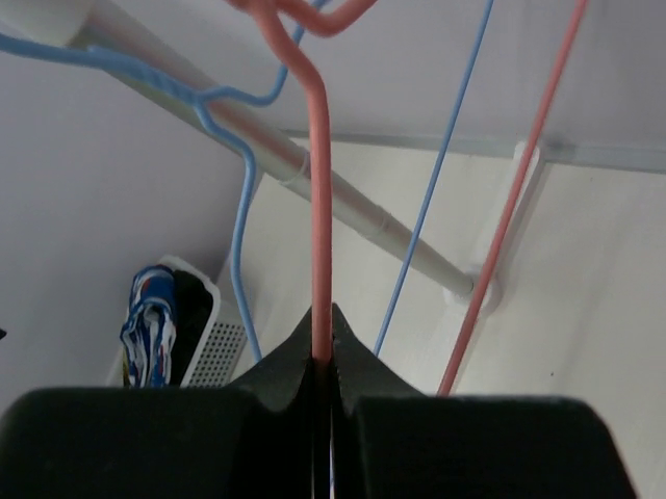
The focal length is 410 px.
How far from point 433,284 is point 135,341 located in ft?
1.426

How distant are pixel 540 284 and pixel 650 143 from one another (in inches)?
6.75

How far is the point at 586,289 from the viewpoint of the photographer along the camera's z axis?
1.309 ft

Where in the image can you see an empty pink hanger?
(322, 208)

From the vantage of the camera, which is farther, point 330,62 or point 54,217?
point 54,217

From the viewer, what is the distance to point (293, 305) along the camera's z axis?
65.8cm

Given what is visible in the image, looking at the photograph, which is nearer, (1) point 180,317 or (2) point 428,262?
(2) point 428,262

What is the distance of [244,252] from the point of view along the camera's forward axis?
0.791m

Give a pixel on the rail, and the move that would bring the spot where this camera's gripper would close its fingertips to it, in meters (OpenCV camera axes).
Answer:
[286, 158], offset (-0.018, -0.064, 0.042)

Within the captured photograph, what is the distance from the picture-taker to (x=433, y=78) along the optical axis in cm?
44.3

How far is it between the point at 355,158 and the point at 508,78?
30.8 centimetres

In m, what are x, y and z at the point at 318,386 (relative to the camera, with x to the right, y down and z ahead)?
(-0.003, 0.027, 0.083)

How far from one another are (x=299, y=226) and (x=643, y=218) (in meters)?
0.482

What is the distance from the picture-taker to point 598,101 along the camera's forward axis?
37.2cm

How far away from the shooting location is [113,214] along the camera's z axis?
72.7 cm

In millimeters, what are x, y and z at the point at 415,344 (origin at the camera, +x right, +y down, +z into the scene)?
(101, 112, 499)

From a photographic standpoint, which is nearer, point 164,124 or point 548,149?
point 548,149

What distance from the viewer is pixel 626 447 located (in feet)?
1.127

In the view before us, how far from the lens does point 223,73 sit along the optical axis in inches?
26.46
